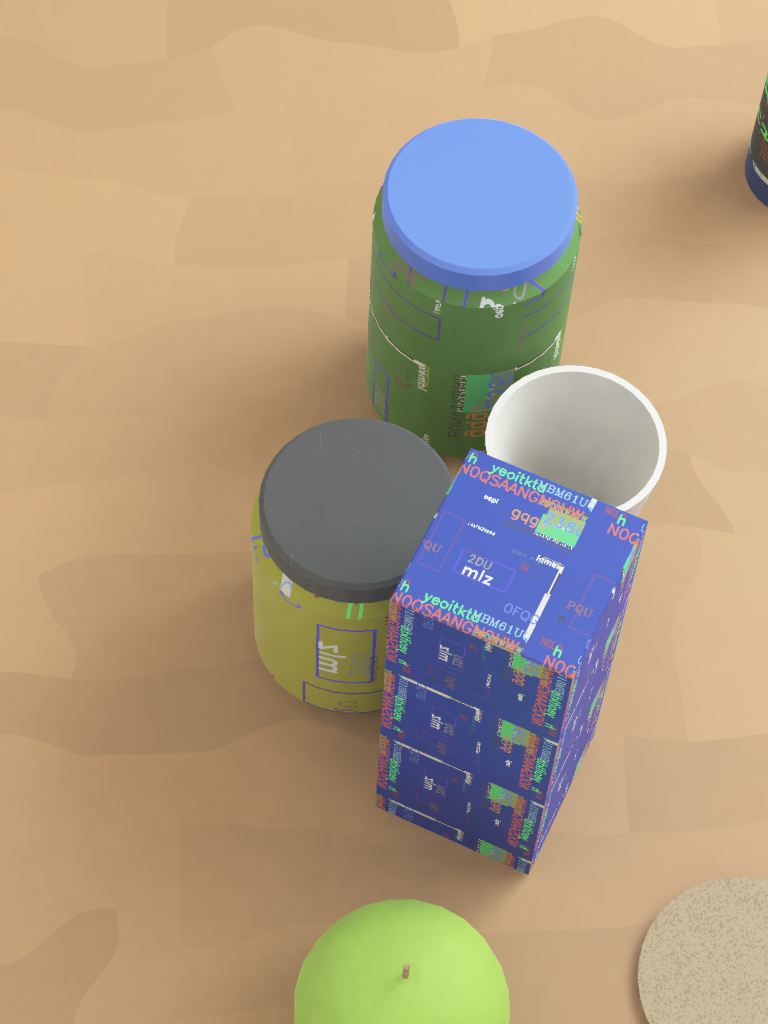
depth of the box at [501, 657] = 86.6 centimeters
depth of the jar at [467, 276] = 99.4 centimeters
depth of pixel [725, 709] = 105.9 centimeters
depth of pixel [661, 133] = 121.4 centimeters
